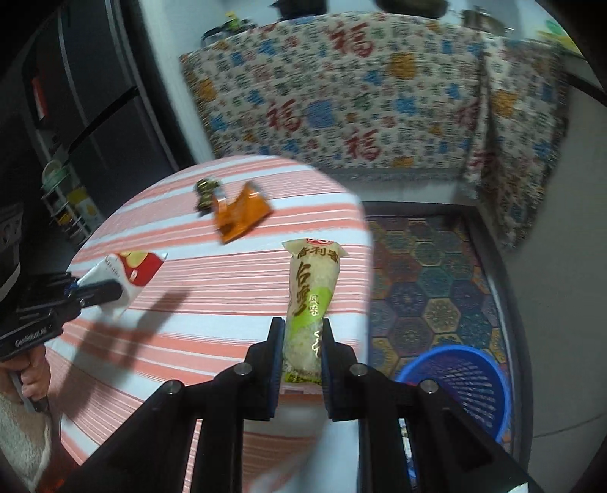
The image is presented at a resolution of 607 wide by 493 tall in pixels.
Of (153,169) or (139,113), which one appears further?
(153,169)

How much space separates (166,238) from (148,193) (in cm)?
27.6

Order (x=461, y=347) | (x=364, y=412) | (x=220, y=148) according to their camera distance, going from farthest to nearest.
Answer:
(x=220, y=148), (x=461, y=347), (x=364, y=412)

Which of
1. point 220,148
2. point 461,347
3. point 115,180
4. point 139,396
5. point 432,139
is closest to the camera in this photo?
point 139,396

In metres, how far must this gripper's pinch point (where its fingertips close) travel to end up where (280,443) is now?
0.11

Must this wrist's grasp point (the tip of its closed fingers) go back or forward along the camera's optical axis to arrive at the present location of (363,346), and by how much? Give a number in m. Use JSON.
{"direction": "forward", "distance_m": 0.066}

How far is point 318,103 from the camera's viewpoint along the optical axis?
0.59 metres

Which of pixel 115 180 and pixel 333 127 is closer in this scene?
pixel 333 127

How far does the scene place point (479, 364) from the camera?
31.7 centimetres

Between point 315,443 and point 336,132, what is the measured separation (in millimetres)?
777

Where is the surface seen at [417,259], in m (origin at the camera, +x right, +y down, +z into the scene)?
(0.438, -0.010, 0.784)

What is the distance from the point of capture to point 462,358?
1.132ft

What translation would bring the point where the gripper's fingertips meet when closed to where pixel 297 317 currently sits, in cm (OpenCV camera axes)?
(-0.2, -1.0, -2.1)

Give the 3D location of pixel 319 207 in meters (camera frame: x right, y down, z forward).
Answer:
(0.029, -0.077, 0.321)

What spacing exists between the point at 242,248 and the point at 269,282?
0.07 m

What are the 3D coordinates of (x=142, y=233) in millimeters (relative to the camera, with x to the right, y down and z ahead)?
(-303, -57, 377)

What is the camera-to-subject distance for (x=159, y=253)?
322mm

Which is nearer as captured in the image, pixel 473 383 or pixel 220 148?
pixel 473 383

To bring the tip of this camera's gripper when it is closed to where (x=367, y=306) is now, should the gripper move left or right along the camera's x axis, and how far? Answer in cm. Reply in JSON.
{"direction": "right", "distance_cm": 6.5}

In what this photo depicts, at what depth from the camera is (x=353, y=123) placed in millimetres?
631

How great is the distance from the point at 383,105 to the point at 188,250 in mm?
671

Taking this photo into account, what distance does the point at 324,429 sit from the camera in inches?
5.75

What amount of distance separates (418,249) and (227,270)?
2.524 ft

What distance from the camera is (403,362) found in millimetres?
568

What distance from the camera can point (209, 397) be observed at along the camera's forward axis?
6.3 centimetres

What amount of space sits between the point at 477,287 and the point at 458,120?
0.58 meters

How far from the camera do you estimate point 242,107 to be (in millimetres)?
633
